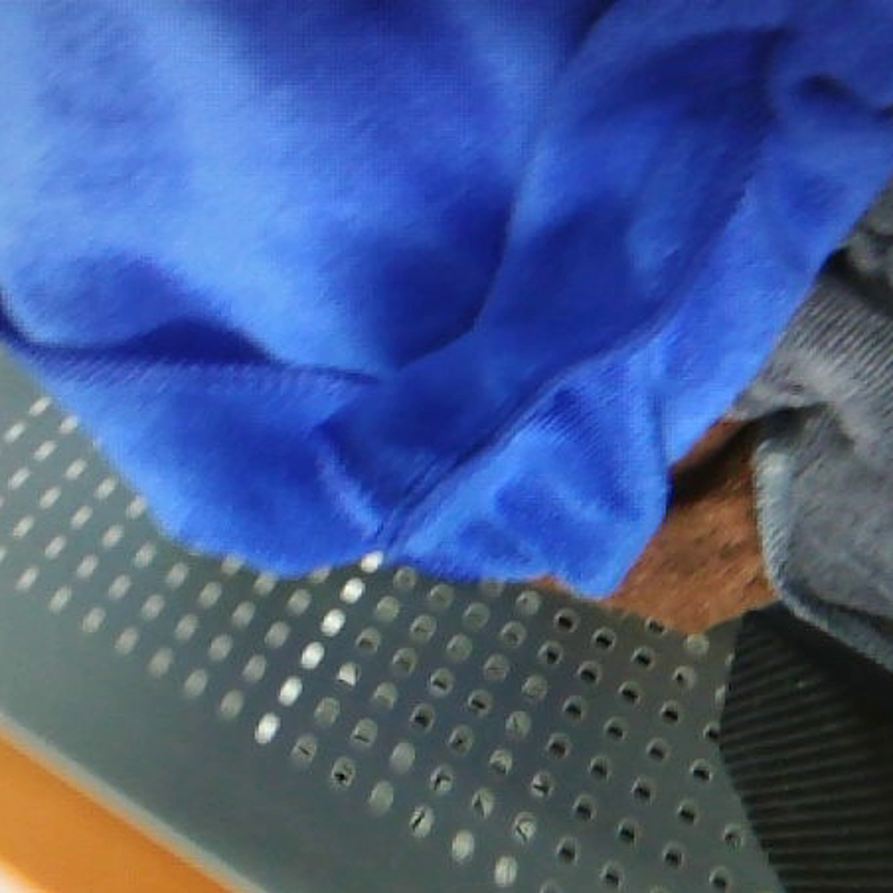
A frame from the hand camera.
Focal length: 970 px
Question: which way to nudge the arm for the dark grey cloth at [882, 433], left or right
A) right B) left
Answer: A) right

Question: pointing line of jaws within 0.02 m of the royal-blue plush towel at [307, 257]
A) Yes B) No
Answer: B) No

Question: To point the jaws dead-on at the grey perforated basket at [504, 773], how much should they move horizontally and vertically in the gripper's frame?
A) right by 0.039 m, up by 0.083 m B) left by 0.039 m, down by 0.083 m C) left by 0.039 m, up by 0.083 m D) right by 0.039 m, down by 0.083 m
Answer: D) right by 0.039 m, down by 0.083 m

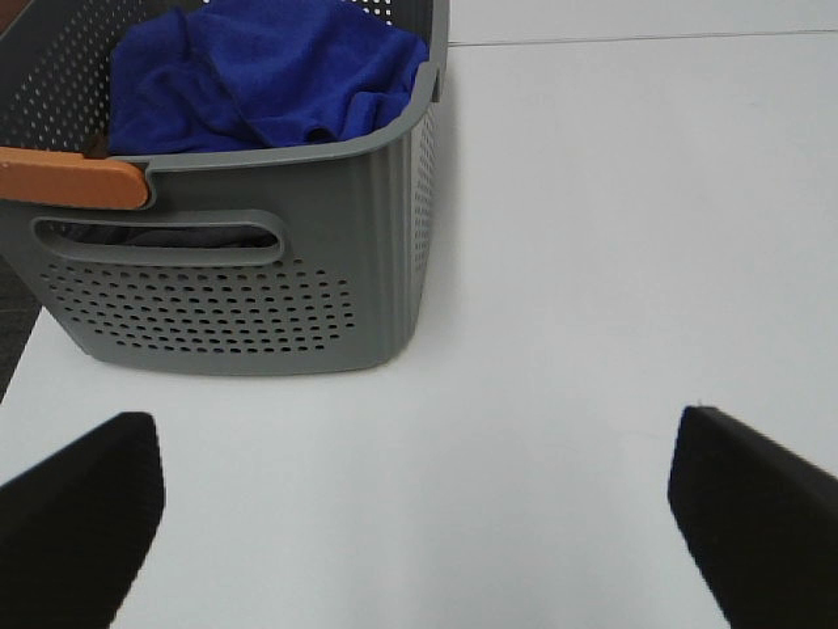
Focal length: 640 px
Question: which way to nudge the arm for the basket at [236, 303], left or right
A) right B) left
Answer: B) left

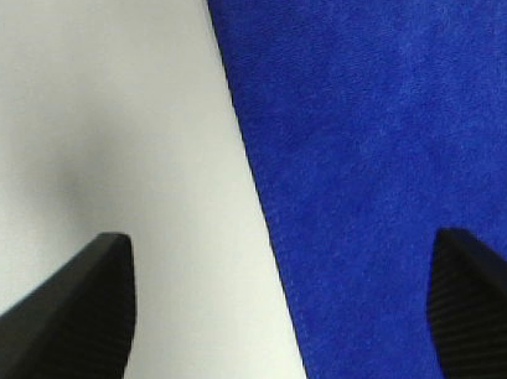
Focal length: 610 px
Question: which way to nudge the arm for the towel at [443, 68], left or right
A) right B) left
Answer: A) right

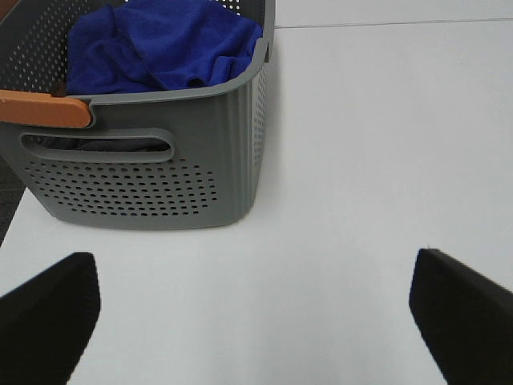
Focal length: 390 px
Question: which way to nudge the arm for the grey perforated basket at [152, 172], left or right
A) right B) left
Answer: B) left

